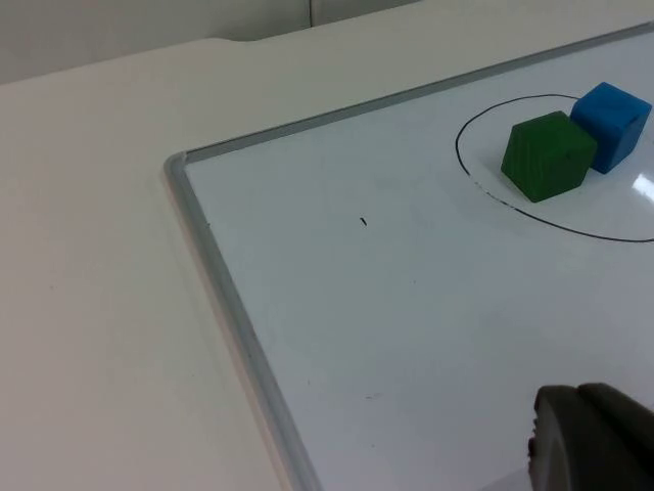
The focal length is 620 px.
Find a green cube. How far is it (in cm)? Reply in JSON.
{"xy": [550, 152], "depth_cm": 50.1}
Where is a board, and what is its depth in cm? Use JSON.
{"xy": [405, 299], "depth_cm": 47.0}
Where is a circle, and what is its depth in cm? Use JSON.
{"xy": [609, 209], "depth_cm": 53.2}
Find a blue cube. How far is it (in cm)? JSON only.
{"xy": [609, 113], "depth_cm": 53.1}
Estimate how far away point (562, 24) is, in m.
0.75
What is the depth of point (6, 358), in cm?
44.0
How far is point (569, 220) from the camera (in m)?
0.52
